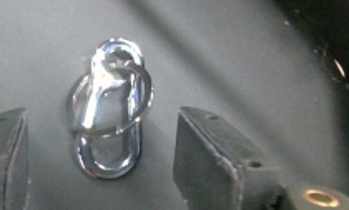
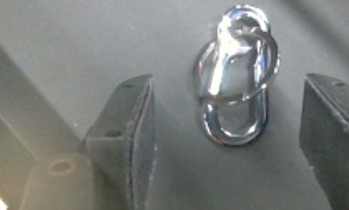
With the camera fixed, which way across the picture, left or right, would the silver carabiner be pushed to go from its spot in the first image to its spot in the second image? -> right
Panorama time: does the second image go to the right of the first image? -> no
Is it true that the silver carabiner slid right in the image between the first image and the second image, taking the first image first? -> yes
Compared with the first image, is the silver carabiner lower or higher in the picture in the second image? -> higher
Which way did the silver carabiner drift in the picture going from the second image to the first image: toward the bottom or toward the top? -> toward the bottom
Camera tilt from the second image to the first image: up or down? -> up
